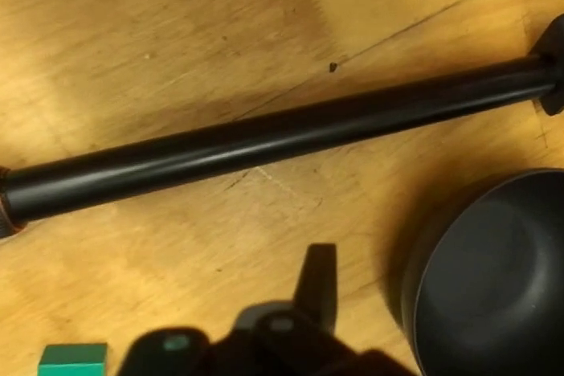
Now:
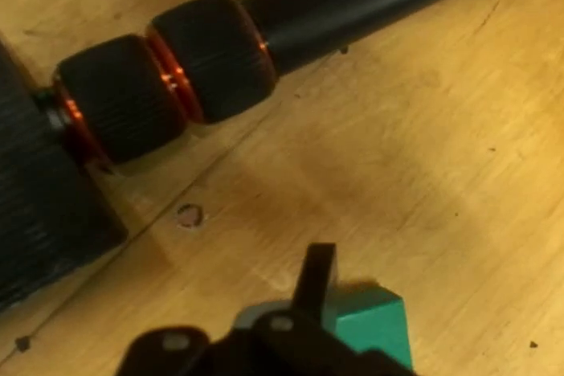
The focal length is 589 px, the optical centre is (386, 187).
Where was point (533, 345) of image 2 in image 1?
out of view
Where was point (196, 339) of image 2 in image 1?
on the gripper
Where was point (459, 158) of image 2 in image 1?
[190, 272]
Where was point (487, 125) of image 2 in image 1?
[218, 254]
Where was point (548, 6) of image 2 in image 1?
[290, 180]
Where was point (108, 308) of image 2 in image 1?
out of view
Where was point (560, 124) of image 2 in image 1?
[280, 262]
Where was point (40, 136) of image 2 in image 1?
out of view
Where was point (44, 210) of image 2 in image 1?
out of view
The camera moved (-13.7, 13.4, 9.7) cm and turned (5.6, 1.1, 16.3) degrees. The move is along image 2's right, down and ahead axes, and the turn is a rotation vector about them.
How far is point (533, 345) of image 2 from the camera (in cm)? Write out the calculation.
In image 1: out of view, so can't triangulate
Estimated depth ~ 28.0 cm
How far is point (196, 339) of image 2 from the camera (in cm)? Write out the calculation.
In image 1: it moves with the camera, so can't triangulate
Estimated depth ~ 10.8 cm
